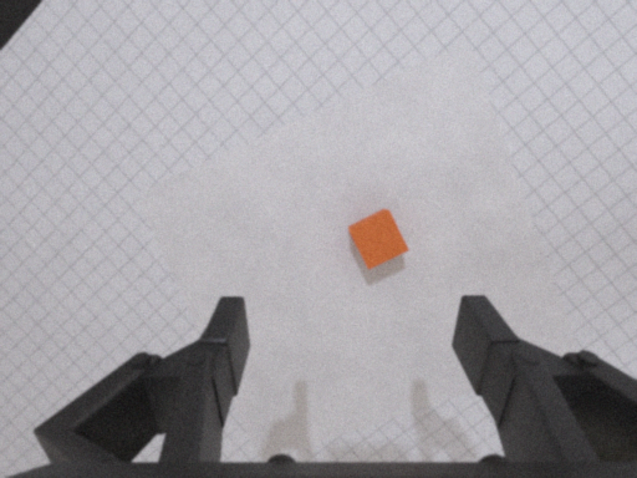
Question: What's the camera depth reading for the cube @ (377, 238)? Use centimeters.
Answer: ~24.6 centimetres.

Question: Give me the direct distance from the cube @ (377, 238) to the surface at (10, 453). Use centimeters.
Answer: ~42.4 centimetres.

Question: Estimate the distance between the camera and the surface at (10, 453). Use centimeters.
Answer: ~33.4 centimetres.

